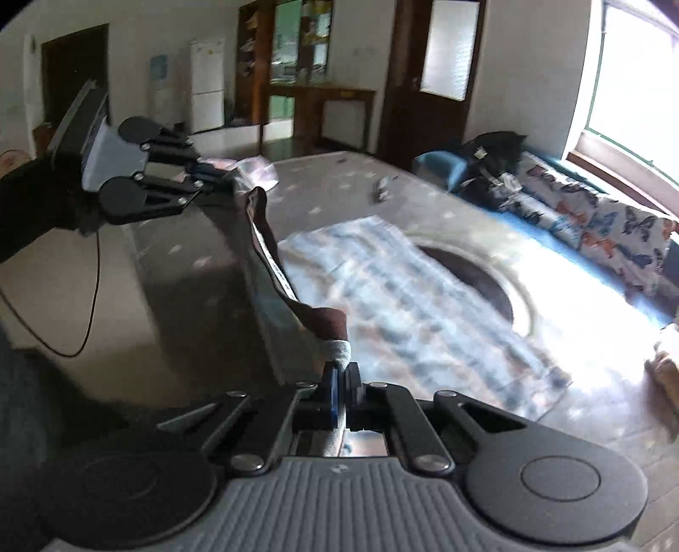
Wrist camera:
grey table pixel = [323, 191]
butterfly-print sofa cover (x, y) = [594, 225]
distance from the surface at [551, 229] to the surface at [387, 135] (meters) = 1.9
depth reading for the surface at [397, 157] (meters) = 2.8
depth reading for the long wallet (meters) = Long wallet not visible.
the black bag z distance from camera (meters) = 1.7
